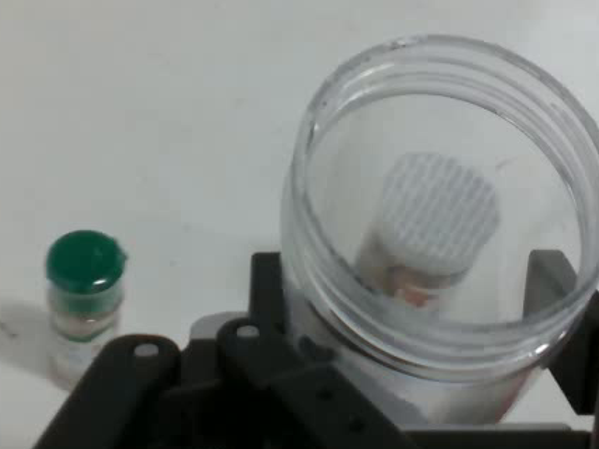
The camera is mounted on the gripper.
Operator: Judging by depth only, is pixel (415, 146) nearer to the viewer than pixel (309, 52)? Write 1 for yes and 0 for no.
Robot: 1
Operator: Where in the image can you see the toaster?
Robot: no toaster in this image
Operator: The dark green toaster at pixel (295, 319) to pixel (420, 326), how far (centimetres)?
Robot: not in frame
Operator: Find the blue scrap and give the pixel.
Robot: no blue scrap visible
